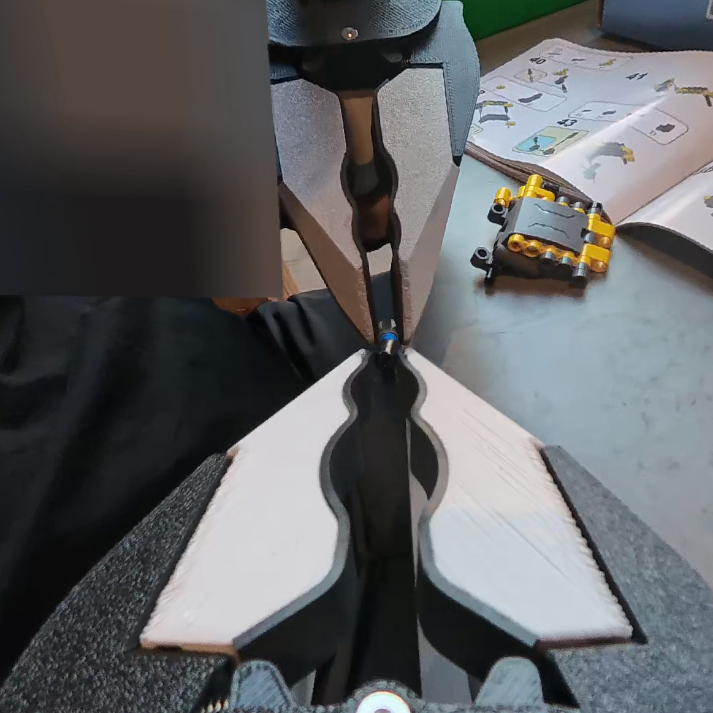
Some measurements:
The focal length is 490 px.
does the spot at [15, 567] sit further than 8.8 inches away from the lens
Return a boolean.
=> false
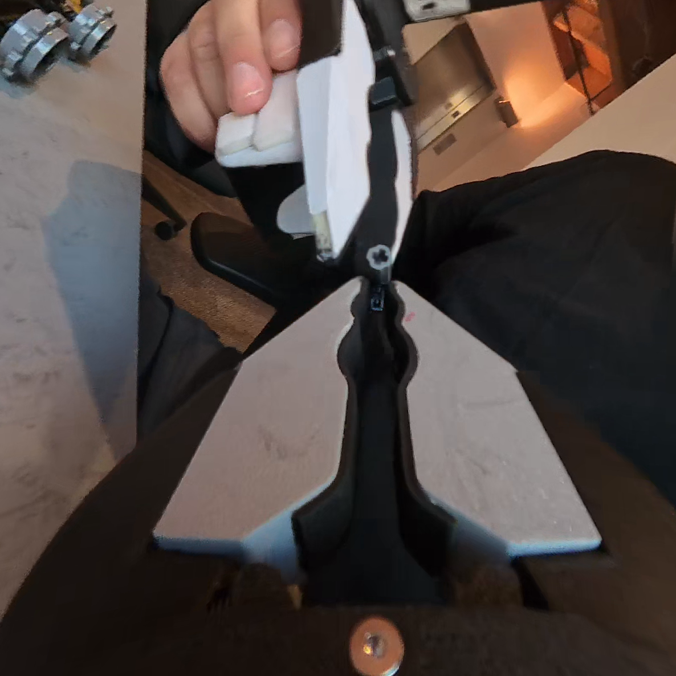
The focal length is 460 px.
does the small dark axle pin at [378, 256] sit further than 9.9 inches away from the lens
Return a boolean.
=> false
